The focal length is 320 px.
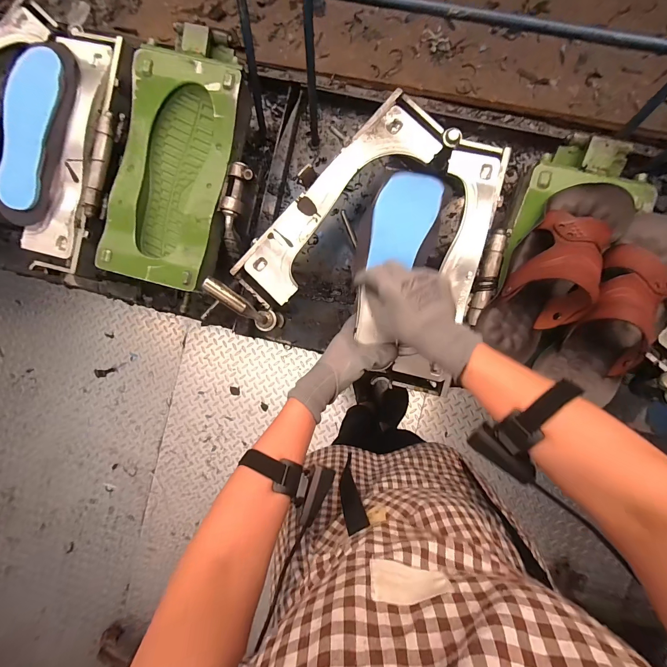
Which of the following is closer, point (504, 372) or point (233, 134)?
point (504, 372)

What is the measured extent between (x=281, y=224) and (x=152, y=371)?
1.17 meters

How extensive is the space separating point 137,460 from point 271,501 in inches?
53.28

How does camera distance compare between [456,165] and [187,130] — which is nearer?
[456,165]

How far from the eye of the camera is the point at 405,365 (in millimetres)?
485

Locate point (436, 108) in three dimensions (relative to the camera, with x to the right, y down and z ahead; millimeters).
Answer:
(197, -431, 610)

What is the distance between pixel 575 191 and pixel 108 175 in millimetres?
692

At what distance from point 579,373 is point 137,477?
1.60 meters

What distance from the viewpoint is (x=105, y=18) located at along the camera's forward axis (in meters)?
0.69

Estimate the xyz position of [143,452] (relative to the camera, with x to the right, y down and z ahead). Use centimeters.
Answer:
(-81.7, 50.9, 136.9)

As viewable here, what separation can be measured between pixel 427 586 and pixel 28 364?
6.045 feet

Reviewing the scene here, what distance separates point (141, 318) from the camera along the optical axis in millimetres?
1340

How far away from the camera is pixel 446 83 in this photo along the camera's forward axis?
61.7cm

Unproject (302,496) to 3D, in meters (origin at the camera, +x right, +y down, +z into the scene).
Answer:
(-0.037, 0.194, 0.379)

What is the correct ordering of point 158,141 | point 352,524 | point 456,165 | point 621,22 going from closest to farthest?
point 352,524 → point 456,165 → point 158,141 → point 621,22

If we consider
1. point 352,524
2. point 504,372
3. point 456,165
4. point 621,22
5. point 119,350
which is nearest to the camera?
point 504,372

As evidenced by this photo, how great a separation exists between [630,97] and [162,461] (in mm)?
1772

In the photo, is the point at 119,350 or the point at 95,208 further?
the point at 119,350

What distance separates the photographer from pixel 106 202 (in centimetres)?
50.2

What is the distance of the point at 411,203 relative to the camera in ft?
1.48

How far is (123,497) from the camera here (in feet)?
4.51

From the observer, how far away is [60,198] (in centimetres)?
49.5

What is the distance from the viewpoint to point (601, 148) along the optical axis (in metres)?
0.45
